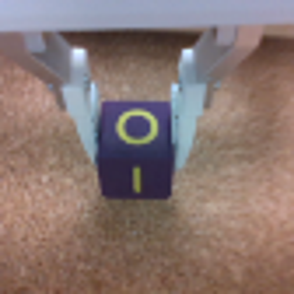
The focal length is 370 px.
For the small dark purple cube block at <134, 159>, the width is 0.034m.
In real life, the small dark purple cube block at <134, 159> is about 0.050m long.
